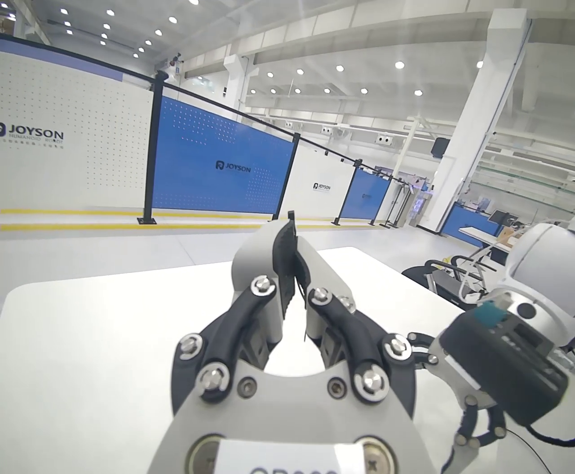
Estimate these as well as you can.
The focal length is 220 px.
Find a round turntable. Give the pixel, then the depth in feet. This photo doesn't show any round turntable.
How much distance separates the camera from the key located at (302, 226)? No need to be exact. There isn't a key in this view.
Looking at this photo, what's the depth of pixel (77, 321)? No need to be exact. 1 foot
Locate any tabletop and estimate the distance from the camera (feet). (111, 314), 1 foot
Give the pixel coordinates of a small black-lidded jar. This photo doesn't show any small black-lidded jar.
Distance of pixel (140, 167) from the lens? No need to be exact. 5 feet
